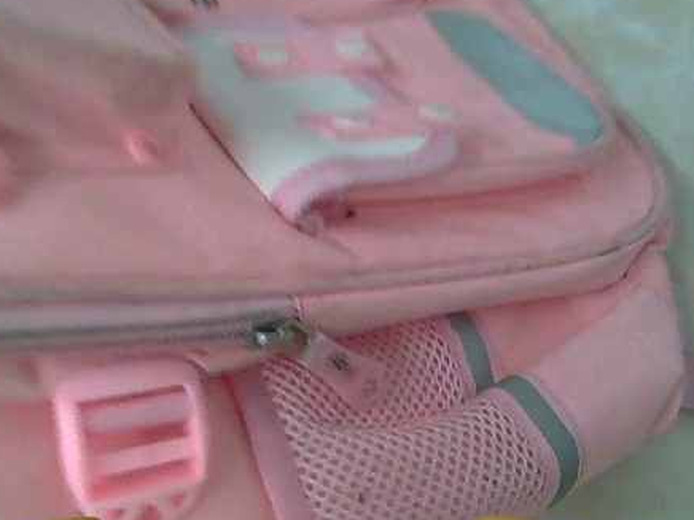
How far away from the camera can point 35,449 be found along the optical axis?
138mm

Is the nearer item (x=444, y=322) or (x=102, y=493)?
(x=102, y=493)

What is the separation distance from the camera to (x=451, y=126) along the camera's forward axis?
0.746 ft

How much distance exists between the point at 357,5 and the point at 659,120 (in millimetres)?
163

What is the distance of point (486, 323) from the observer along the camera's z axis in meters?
0.21

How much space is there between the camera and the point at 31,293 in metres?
0.13

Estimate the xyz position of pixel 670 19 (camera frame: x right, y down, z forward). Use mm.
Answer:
(173, -129, 366)

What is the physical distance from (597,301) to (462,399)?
0.222ft

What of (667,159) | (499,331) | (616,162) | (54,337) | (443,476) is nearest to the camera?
(54,337)

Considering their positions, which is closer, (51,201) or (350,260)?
(51,201)

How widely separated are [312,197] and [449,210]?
58 mm

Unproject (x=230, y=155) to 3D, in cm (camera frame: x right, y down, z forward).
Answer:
(-3.5, -3.1, 18.6)

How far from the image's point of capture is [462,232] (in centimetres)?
20.9

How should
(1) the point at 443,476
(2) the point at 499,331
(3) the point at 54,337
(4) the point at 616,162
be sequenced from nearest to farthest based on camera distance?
(3) the point at 54,337, (1) the point at 443,476, (2) the point at 499,331, (4) the point at 616,162

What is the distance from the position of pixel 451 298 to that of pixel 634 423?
73 mm

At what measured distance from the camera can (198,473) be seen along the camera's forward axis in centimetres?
14.5

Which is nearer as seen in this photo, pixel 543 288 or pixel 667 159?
pixel 543 288

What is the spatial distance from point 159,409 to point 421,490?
0.245ft

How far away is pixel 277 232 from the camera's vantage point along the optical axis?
17.0cm

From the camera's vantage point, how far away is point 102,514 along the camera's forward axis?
134 mm

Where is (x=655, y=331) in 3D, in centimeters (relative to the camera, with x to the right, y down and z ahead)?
(10.4, 2.5, 22.1)

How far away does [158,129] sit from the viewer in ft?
0.54

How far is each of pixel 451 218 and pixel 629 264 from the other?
0.07m
